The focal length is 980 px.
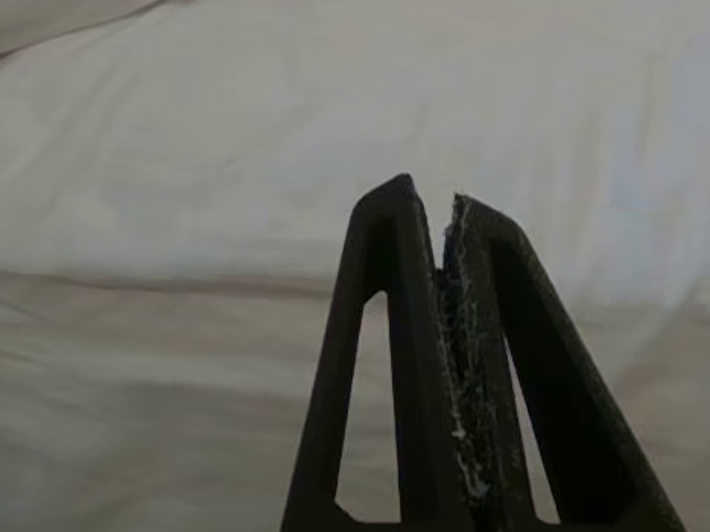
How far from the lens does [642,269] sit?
35.8 cm

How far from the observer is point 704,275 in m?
0.357

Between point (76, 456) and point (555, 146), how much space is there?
0.237 meters

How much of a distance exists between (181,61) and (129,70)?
0.82 inches

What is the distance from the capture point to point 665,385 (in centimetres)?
37.2

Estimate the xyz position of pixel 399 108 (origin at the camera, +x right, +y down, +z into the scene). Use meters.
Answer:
(0.017, -0.061, 0.387)

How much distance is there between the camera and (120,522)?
0.445 metres

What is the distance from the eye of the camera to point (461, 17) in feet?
1.388

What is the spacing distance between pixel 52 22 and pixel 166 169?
82mm

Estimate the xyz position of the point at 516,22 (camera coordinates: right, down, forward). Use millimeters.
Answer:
(69, -105, 424)

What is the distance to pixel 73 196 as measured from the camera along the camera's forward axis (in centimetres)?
37.8

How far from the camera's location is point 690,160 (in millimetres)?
377

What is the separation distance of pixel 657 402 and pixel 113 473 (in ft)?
0.751

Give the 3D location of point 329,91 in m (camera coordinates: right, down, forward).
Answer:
(-0.010, -0.068, 0.391)

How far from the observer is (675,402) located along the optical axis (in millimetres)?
376

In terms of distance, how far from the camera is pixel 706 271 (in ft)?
1.172

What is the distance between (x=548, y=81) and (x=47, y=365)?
0.231 m
